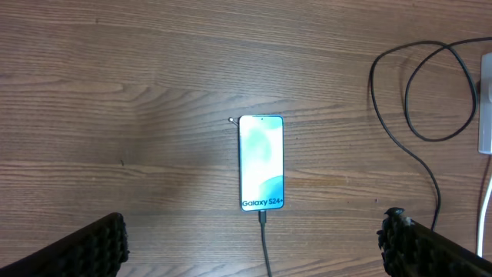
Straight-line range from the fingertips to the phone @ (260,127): 322 millimetres.
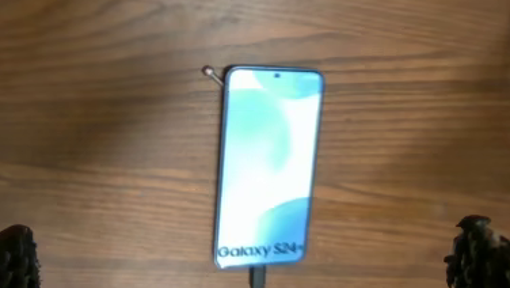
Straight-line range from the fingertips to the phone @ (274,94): 235 millimetres.
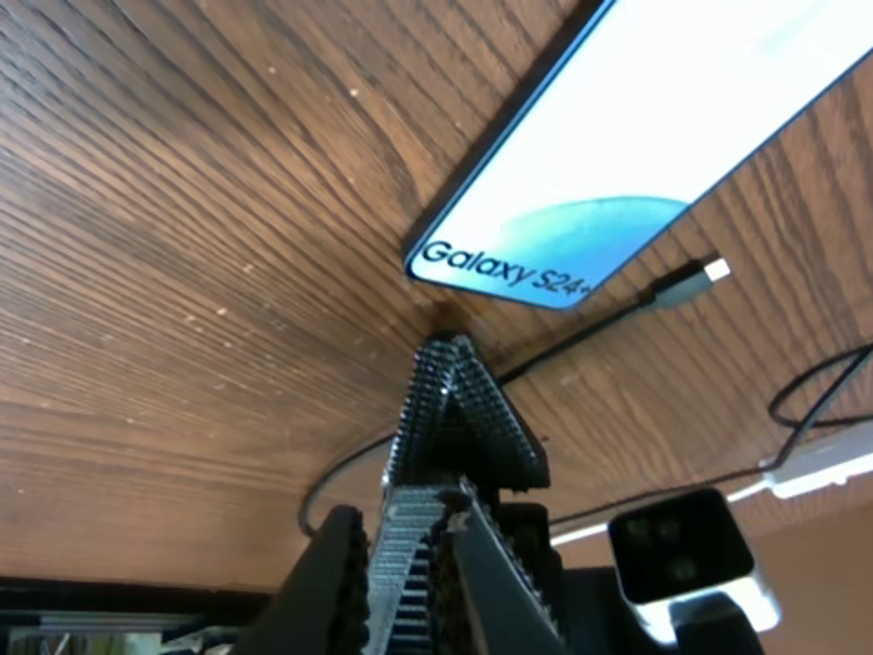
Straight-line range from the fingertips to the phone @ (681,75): 126 millimetres.
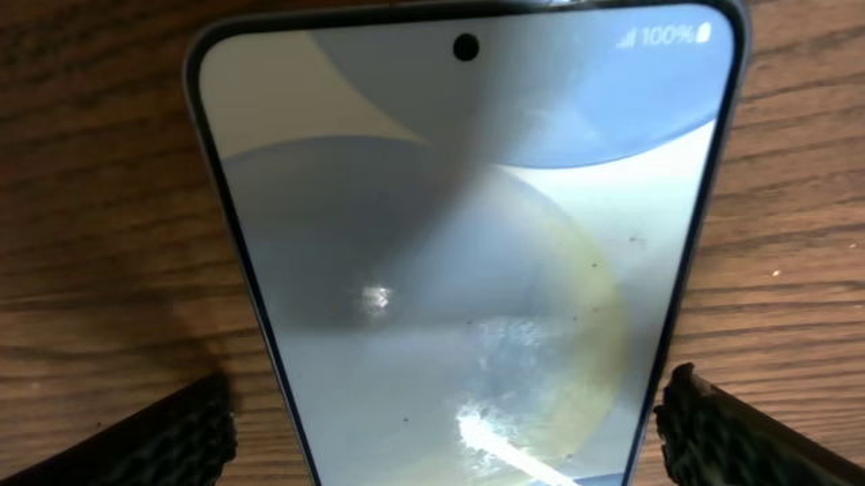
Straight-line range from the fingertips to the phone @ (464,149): 55 millimetres.
